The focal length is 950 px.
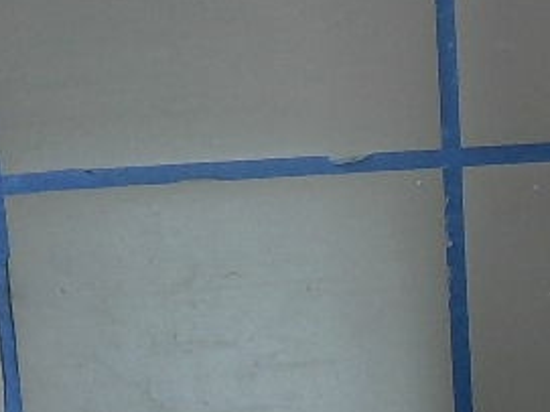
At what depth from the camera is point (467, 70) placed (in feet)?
1.567

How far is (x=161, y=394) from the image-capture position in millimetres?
506

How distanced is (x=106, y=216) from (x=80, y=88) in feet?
0.216

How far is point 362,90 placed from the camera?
0.485m

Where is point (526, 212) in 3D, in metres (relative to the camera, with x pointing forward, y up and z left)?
(0.477, -0.003, -0.129)

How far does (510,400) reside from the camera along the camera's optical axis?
483mm

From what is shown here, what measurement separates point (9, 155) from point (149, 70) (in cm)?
8.4

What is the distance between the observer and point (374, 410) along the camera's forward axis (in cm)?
49.3

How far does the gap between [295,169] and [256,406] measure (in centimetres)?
12.6

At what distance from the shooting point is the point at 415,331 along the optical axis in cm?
48.8

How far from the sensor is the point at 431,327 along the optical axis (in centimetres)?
48.7

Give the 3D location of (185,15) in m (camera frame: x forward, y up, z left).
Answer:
(0.494, 0.096, 0.044)

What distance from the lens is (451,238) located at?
48.3 centimetres

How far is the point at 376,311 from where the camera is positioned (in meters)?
0.490

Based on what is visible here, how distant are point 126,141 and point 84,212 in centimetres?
4.3

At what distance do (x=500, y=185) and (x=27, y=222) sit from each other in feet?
0.800

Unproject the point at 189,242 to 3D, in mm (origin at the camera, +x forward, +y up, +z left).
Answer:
(500, -19, 43)

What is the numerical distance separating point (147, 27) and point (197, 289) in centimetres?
13.5
